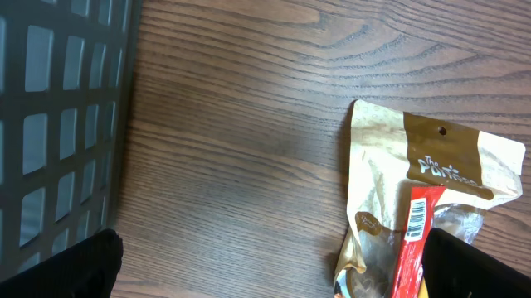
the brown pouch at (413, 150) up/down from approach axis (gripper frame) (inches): down by 0.8
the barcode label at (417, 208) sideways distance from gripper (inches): right by 4.4
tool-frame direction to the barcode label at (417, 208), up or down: down
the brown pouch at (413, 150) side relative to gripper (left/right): right
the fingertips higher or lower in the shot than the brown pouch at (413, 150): lower
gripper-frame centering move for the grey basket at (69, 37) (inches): left by 4.1 and up by 2.5
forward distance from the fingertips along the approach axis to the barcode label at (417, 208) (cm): 8.8
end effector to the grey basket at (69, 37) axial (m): 0.081
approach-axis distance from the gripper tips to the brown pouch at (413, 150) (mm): 119
